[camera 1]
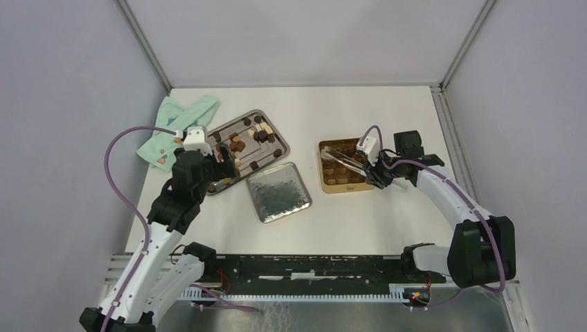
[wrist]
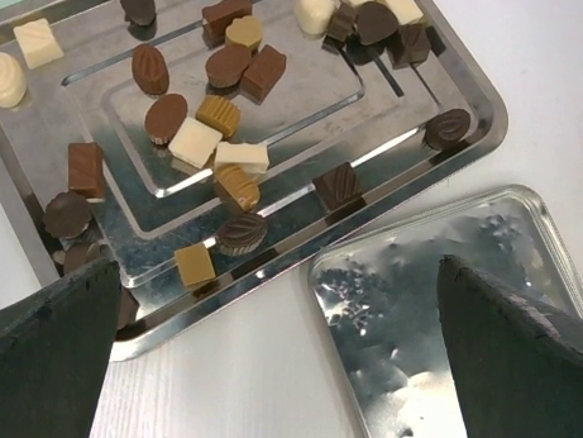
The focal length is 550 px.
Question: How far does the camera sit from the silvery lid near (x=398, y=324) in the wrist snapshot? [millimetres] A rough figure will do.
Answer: 365 mm

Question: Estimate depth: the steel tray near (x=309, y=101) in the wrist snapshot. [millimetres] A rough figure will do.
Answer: 399 mm

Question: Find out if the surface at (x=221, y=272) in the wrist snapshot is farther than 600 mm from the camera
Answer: nope

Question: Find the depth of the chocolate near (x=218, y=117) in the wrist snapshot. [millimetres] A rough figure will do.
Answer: 364 mm

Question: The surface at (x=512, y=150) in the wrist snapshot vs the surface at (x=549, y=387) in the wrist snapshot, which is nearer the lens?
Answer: the surface at (x=549, y=387) in the wrist snapshot

